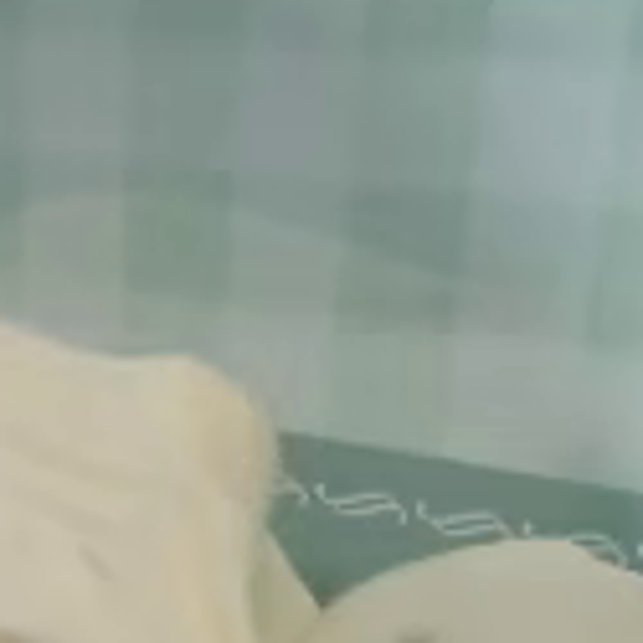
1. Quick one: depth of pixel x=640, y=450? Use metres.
Roughly 0.353 m from the viewpoint.
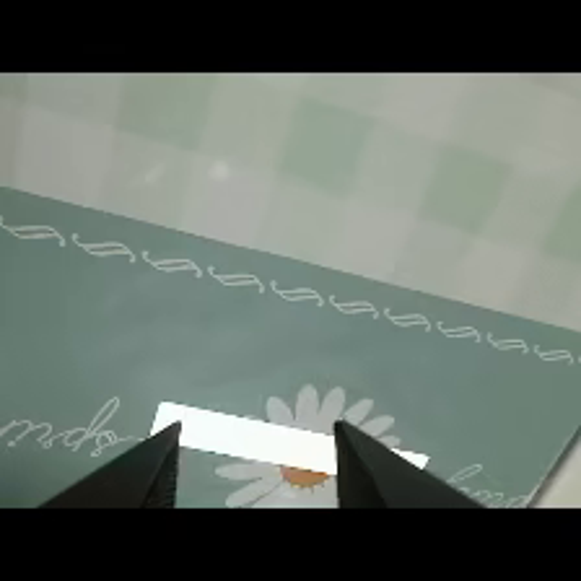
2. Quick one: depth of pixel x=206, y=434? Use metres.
Roughly 0.371 m from the viewpoint.
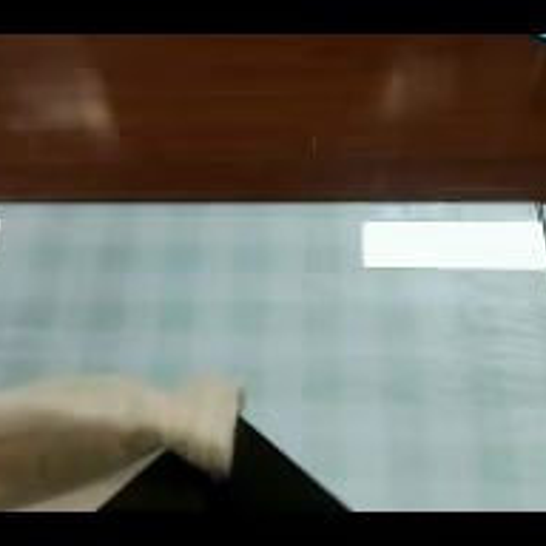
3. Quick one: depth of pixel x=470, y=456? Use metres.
Roughly 0.620 m from the viewpoint.
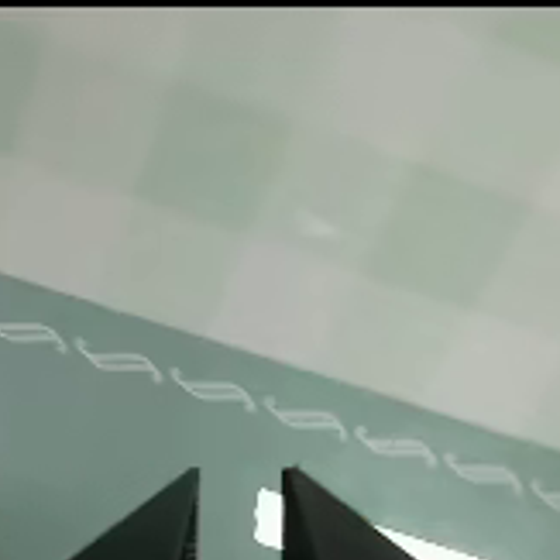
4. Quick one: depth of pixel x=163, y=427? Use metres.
Roughly 0.283 m from the viewpoint.
